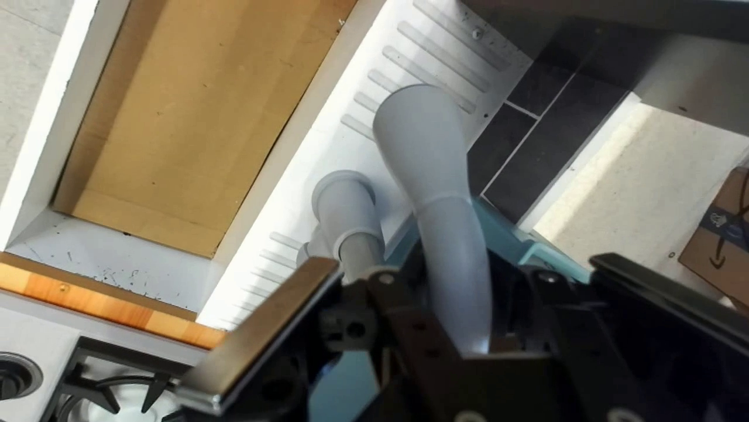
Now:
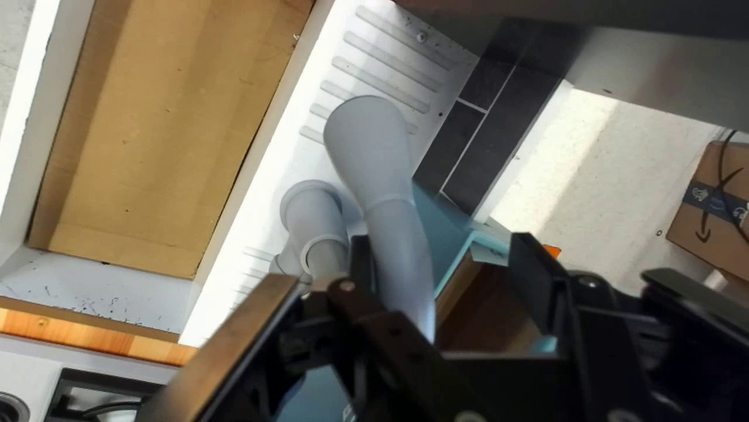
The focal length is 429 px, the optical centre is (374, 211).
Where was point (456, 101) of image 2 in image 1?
[504, 103]
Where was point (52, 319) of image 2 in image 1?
[73, 285]
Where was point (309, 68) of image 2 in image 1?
[359, 55]
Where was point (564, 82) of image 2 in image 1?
[631, 95]
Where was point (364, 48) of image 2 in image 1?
[416, 40]
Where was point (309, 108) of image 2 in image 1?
[353, 96]
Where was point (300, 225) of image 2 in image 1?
[334, 215]
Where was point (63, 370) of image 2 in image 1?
[80, 338]
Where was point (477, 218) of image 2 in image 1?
[522, 227]
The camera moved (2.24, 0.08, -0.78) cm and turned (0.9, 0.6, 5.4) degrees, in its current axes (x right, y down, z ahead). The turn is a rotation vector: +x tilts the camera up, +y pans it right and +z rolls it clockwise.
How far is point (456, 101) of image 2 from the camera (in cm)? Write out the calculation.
Same point in image 1: (504, 103)
Lens distortion: small
Without the rotation = (504, 103) rotated by (-0.9, -0.6, -5.4) degrees = (488, 99)
Disparity in x = 488 - 456 = 32 px
Pixels from centre = 488 - 374 = 114 px
Depth = (focal length · move right - pixels from centre · move ahead) / disparity = (429 · 2.24 - 114 · (-0.78)) / 32 = (960.96 - (-88.92)) / 32 = 1049.88 / 32 = 32.8 cm
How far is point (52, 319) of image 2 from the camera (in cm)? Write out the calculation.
Same point in image 1: (73, 285)
Lens distortion: small
Without the rotation = (73, 285) rotated by (-0.9, -0.6, -5.4) degrees = (74, 321)
Disparity in x = 74 - 52 = 22 px
Pixels from centre = 74 - 374 = -300 px
Depth = (focal length · move right - pixels from centre · move ahead) / disparity = (429 · 2.24 - (-300) · (-0.78)) / 22 = (960.96 - 234) / 22 = 726.96 / 22 = 33.0 cm
